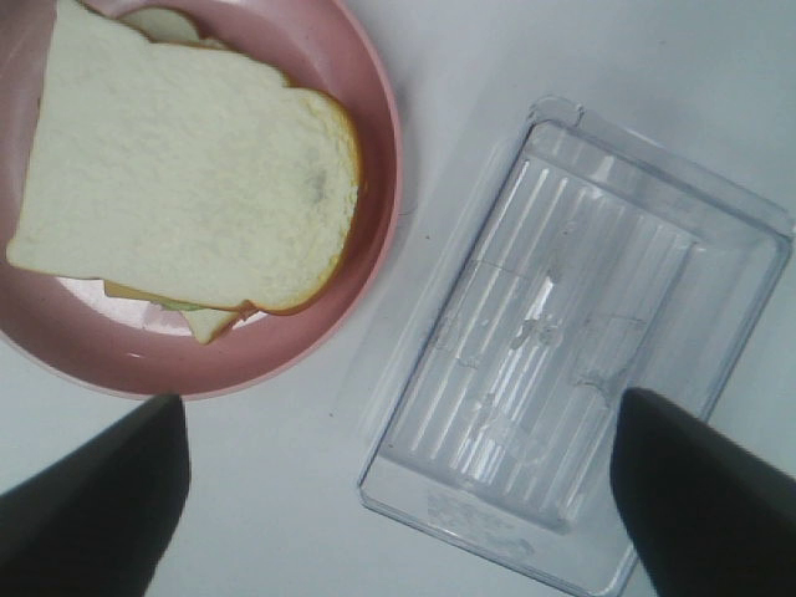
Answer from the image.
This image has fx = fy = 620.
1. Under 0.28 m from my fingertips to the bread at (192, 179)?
Yes
